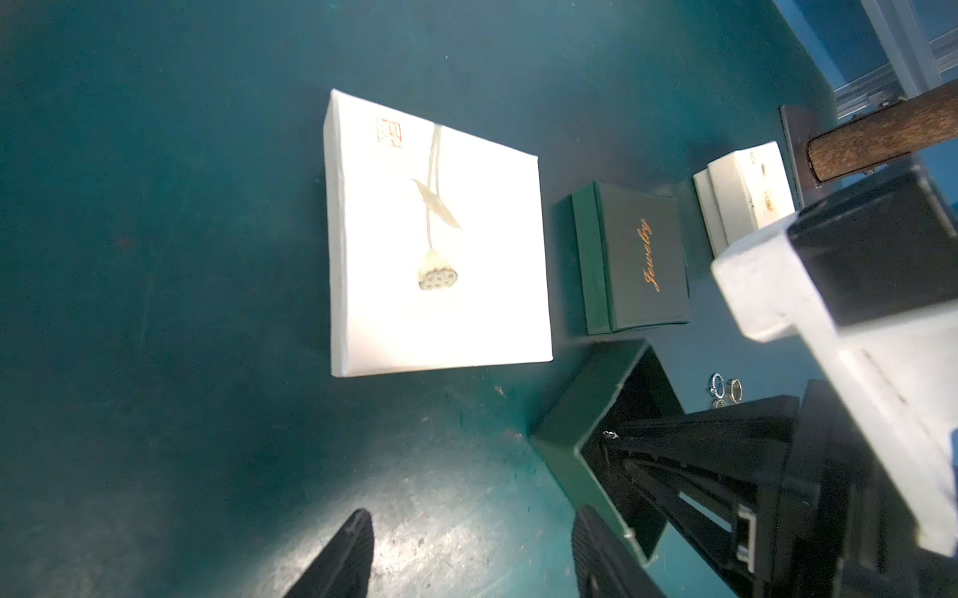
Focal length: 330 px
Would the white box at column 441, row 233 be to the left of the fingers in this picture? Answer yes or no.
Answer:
Yes.
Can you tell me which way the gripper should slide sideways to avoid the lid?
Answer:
Left.
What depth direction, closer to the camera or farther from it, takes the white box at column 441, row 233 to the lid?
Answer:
Farther.
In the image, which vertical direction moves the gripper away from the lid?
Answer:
Down.
